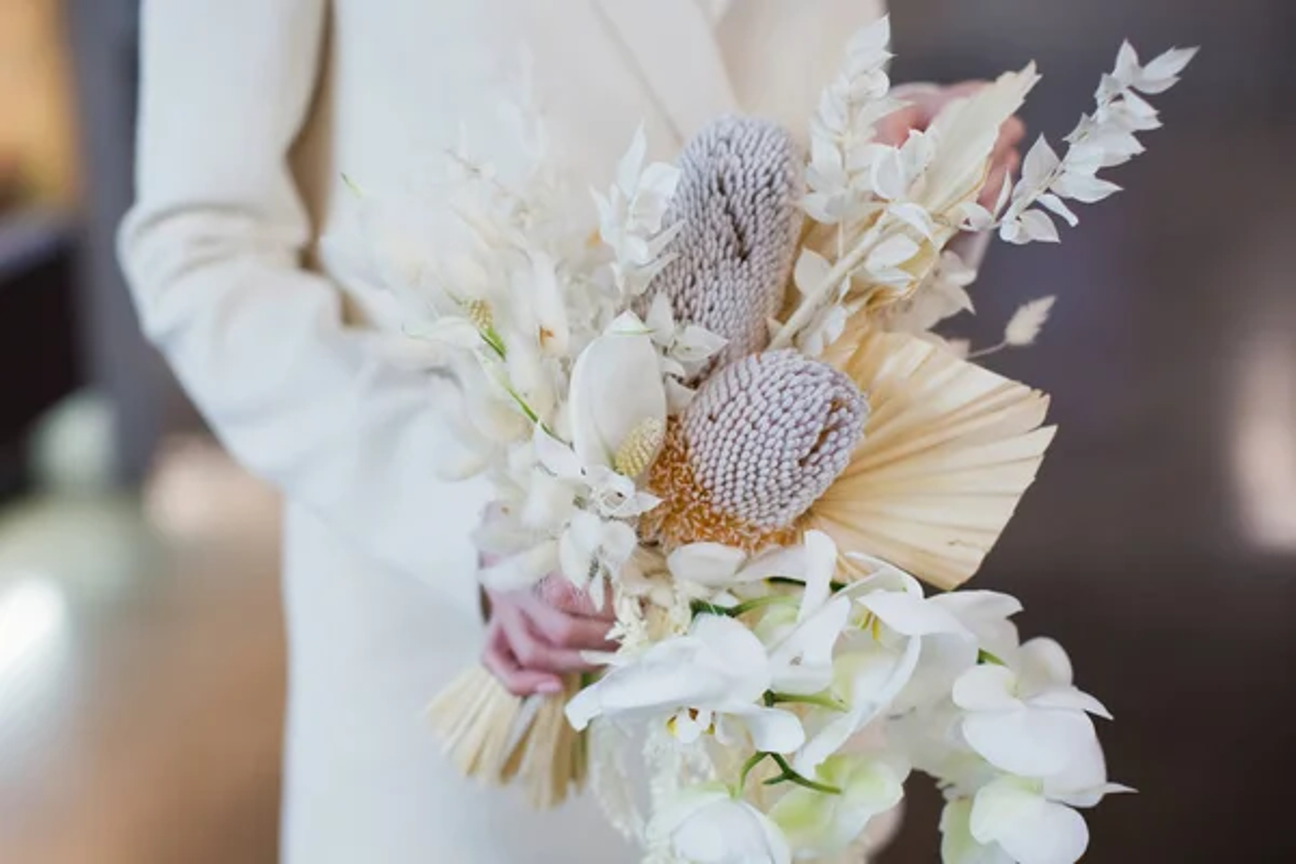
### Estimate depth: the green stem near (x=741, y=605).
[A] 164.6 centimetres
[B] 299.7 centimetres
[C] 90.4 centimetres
C

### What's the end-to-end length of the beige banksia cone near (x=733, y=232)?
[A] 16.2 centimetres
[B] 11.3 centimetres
B

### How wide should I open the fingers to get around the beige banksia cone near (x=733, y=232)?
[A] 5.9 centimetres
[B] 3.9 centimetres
A

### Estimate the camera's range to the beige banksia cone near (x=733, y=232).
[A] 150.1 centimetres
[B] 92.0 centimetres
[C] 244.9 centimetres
B

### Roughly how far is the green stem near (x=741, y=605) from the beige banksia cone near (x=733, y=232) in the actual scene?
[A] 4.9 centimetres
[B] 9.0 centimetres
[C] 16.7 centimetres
C

